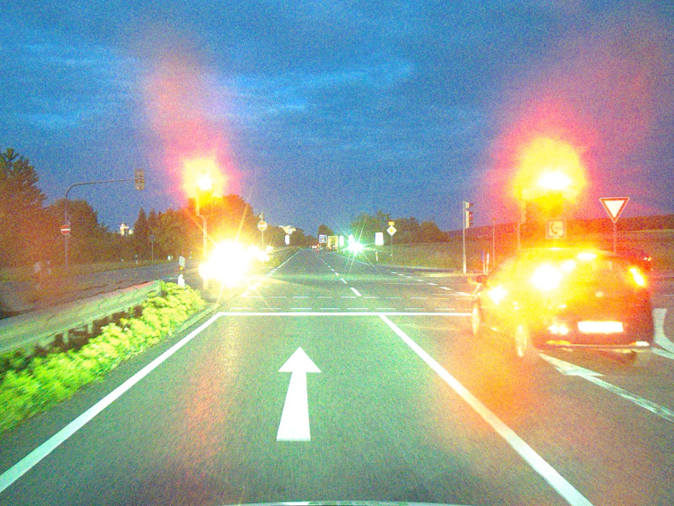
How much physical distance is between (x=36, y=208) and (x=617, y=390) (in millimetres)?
46214

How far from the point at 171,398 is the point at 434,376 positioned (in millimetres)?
3024

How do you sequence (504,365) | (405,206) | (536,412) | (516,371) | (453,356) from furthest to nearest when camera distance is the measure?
(405,206) → (453,356) → (504,365) → (516,371) → (536,412)

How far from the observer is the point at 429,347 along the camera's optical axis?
10.3m

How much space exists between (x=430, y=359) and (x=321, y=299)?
10038 millimetres

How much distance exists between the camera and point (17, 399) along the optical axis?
224 inches

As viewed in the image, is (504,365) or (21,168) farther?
(21,168)

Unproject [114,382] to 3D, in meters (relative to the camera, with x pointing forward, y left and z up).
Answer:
(7.31, 2.41, -1.33)

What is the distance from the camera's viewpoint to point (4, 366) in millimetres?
6486

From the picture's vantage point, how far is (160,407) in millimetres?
6391

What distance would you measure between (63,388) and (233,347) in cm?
395

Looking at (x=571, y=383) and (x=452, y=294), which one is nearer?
(x=571, y=383)

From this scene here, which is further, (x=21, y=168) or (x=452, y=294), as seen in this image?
(x=21, y=168)

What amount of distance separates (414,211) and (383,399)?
5011cm

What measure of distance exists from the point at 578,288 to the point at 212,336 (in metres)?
5.71

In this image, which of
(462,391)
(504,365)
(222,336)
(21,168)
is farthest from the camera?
(21,168)

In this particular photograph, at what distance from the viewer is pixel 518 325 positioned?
935 cm

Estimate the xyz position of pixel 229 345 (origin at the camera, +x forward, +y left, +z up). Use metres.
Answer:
(10.19, 1.61, -1.33)

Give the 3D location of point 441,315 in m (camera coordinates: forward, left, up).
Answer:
(14.86, -2.27, -1.29)

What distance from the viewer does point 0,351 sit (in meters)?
6.20

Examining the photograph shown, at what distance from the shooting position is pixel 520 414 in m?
6.18

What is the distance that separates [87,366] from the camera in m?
6.96

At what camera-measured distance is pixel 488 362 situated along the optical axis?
8.96 m
